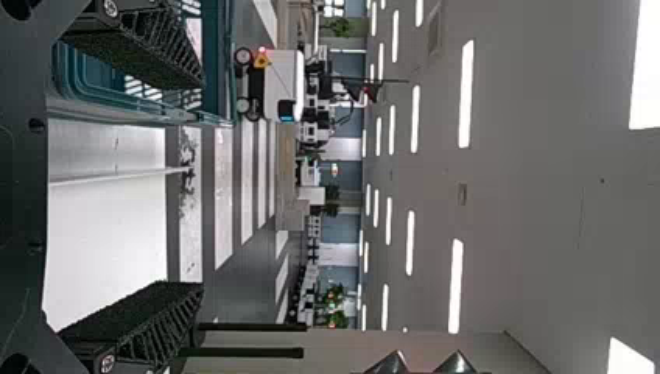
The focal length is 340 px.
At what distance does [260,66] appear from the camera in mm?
3543

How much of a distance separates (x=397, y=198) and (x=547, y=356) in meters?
5.435

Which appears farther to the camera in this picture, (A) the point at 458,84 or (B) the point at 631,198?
(A) the point at 458,84

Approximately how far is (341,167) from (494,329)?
10204 millimetres

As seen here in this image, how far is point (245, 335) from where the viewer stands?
9.552 feet

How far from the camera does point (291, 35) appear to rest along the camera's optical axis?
715.1 centimetres

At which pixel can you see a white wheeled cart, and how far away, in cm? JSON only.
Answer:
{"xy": [282, 83], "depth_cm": 356.8}

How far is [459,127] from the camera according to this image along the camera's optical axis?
14.149 feet

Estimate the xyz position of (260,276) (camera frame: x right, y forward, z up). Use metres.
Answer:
(-1.087, 5.283, -1.429)

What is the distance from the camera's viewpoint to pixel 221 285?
10.967 feet

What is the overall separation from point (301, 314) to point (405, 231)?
12.455 feet

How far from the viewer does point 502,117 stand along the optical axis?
3.270 m

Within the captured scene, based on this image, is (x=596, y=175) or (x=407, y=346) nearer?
(x=596, y=175)

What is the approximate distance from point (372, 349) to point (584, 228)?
1.773 metres

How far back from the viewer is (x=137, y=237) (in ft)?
1.698

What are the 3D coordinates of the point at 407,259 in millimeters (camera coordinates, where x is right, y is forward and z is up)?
(1535, 6743, -1480)

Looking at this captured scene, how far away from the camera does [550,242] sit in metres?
2.500

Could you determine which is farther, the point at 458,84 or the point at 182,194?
the point at 458,84

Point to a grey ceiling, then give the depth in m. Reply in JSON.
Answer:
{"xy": [537, 194], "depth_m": 2.669}
